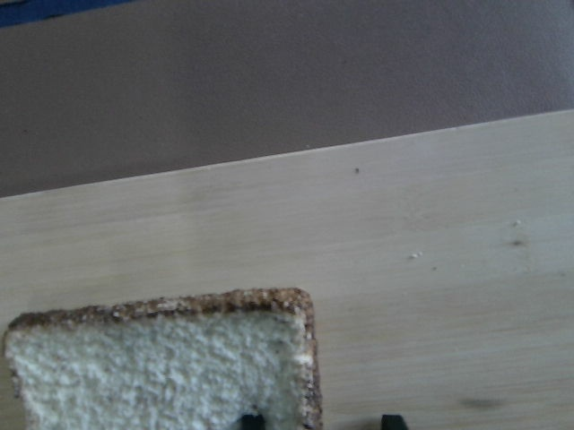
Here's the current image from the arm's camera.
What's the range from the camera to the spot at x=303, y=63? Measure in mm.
167
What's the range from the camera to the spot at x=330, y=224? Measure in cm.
15.5
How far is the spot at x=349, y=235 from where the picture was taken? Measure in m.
0.154
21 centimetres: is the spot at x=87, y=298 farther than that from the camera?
no
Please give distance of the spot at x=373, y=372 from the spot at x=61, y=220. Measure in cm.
13.4
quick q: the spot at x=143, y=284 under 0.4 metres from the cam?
yes
